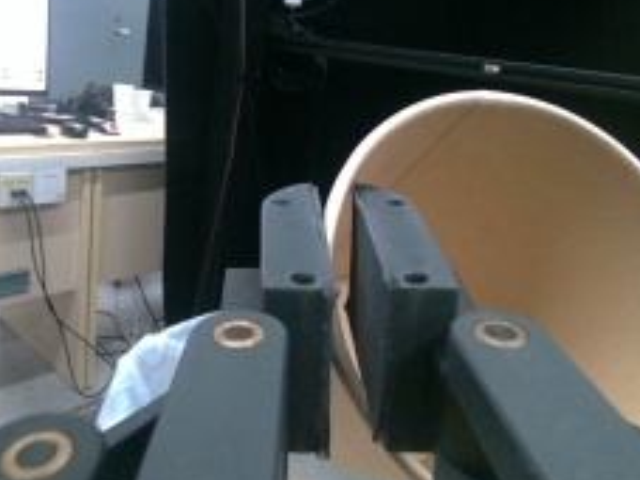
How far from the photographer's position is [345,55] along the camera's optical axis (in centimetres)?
131.1

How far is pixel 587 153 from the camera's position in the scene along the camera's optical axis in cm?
17.0

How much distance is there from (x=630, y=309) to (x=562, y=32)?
1027 millimetres

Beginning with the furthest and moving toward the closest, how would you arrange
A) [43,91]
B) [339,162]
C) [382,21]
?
[43,91] > [339,162] > [382,21]

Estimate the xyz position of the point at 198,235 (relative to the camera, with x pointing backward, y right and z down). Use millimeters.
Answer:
(-1535, -309, -12)

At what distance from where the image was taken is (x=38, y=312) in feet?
6.07

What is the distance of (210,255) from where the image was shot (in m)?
1.51

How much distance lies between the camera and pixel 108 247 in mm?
1667

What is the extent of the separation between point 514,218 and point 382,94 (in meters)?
1.18

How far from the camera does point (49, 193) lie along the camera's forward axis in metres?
1.47

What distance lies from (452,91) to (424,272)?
1180 mm

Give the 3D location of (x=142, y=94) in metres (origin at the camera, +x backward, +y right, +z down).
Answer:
(-1.985, -0.596, -0.487)

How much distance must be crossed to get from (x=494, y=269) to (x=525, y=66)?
99.0 cm

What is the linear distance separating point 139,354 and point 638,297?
25.1 centimetres

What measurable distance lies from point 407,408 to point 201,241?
58.60 inches

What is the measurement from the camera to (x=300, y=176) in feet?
4.93

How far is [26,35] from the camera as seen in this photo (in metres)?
1.66

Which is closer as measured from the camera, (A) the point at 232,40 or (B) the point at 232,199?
(A) the point at 232,40

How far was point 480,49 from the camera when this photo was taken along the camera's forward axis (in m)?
1.16

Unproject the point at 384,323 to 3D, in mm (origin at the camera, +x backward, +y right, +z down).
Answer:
(-82, 8, 11)

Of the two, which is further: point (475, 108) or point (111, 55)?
point (111, 55)

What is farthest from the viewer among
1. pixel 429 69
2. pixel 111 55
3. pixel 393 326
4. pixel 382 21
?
pixel 111 55

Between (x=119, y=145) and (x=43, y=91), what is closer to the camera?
(x=119, y=145)
